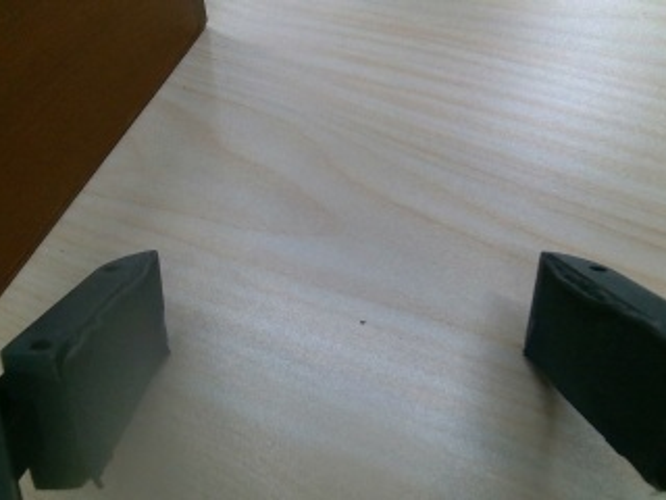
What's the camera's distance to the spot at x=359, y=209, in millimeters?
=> 117
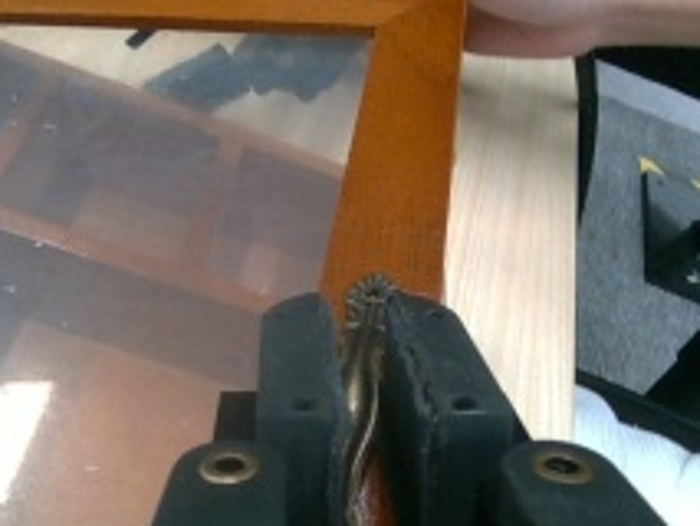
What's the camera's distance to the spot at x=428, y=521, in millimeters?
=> 79
